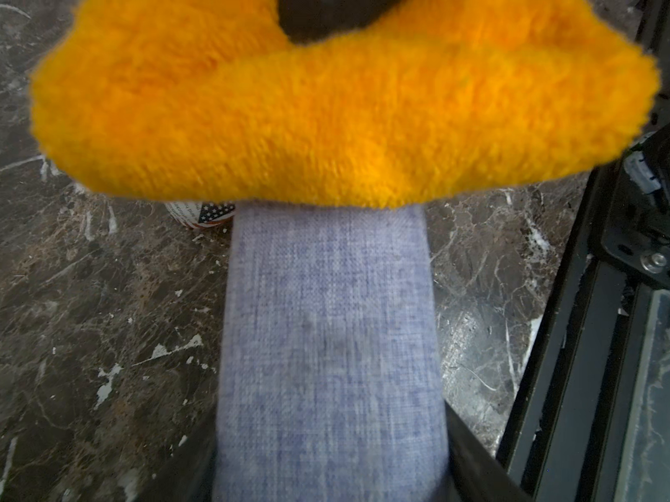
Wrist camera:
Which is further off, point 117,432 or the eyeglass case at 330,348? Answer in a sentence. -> Point 117,432 is farther.
